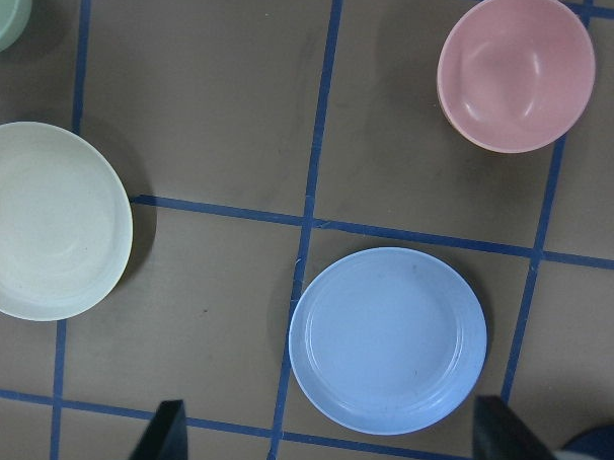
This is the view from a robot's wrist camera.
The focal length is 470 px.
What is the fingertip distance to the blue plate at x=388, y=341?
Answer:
Close to 359 mm.
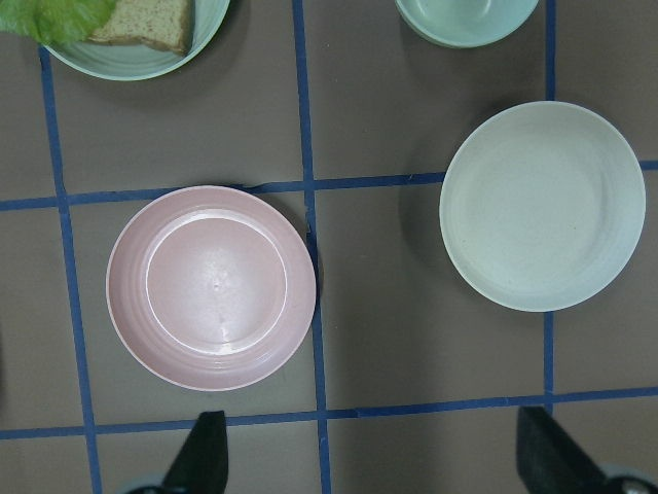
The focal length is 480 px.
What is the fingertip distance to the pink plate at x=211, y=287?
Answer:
Close to 356 mm.
